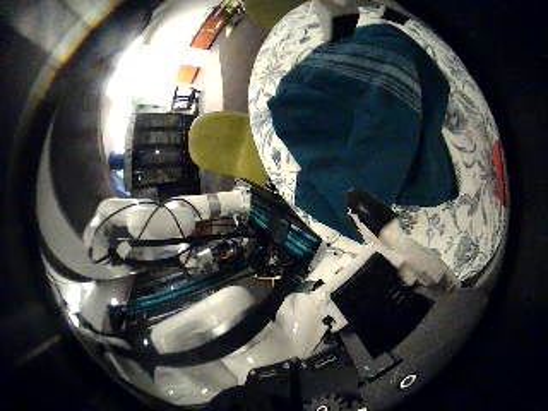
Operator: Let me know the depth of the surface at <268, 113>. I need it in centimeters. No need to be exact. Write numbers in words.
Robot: Thirty-two centimetres
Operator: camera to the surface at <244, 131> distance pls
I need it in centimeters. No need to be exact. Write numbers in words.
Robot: Eighty-nine centimetres
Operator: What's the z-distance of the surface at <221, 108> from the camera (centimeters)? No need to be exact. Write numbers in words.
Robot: One hundred eighty-seven centimetres
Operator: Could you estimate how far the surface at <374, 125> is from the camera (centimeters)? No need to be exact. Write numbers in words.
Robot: Fourteen centimetres
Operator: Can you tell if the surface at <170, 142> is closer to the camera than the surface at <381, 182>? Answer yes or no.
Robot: No
